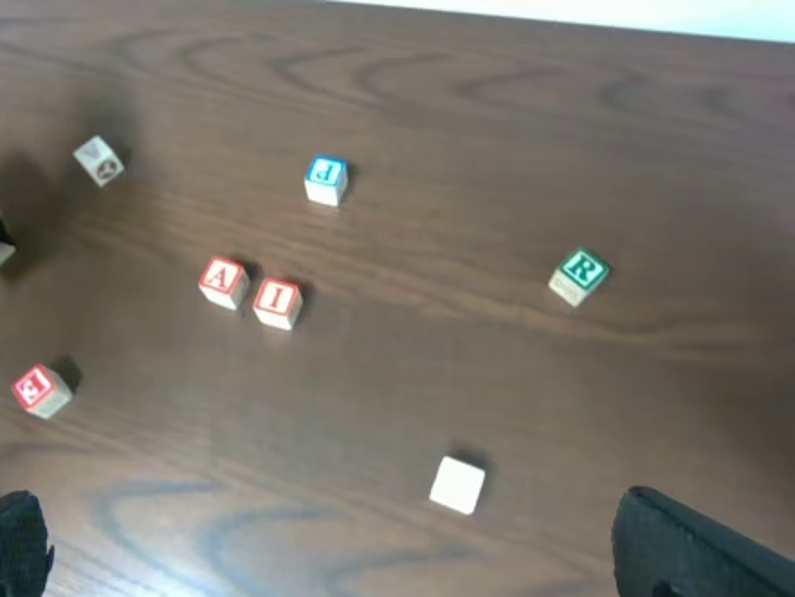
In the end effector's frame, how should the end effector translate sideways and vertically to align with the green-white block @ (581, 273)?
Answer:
right by 20.5cm, down by 8.7cm
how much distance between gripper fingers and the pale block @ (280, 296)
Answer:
39.7cm
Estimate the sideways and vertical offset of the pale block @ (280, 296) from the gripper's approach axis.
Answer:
left by 3.6cm, down by 11.2cm
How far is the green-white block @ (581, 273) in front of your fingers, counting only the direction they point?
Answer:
36.9cm
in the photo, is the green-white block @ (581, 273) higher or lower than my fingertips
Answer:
higher
